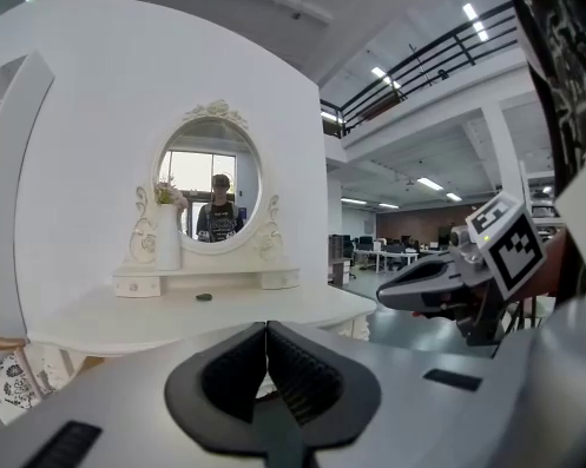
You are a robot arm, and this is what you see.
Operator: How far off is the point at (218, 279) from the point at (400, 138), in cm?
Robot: 326.7
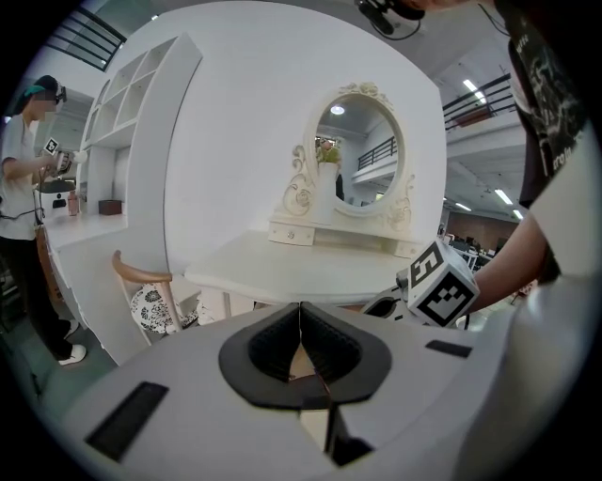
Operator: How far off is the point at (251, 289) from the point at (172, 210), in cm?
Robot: 78.7
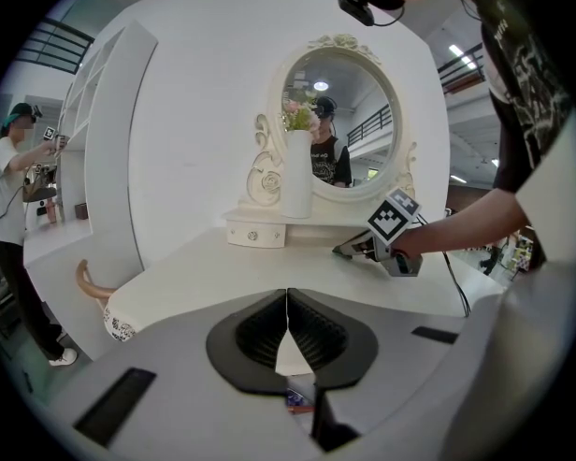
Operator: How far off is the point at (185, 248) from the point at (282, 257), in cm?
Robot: 27.8
